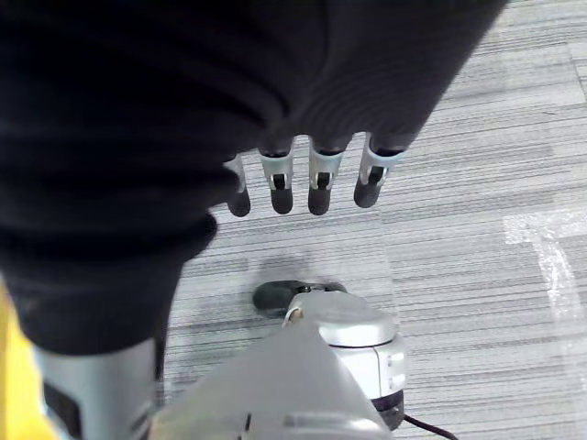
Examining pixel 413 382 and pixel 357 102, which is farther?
pixel 413 382

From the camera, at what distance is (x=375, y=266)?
1.793 feet

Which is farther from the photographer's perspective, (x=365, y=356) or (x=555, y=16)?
(x=555, y=16)

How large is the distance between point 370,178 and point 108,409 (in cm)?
15.7

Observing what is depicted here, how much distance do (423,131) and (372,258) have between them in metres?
0.275

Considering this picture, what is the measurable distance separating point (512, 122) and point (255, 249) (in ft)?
1.824

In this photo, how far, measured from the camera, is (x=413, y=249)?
1.784 feet

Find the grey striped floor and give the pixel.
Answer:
(477,164)

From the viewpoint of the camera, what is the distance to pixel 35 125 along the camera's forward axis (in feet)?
0.144

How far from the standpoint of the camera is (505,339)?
50.5 cm

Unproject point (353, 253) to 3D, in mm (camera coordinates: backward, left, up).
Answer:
(-554, -144, -37)

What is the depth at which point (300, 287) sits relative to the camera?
508mm

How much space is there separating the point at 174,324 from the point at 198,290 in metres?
0.081

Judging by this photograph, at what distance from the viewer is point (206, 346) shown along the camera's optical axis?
0.569m

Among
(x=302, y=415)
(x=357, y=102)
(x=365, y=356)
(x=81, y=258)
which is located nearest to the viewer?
(x=81, y=258)

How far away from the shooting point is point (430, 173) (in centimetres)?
56.2

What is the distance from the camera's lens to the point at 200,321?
0.578 metres

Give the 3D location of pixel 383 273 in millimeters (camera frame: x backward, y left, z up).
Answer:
(-543, -197, -74)
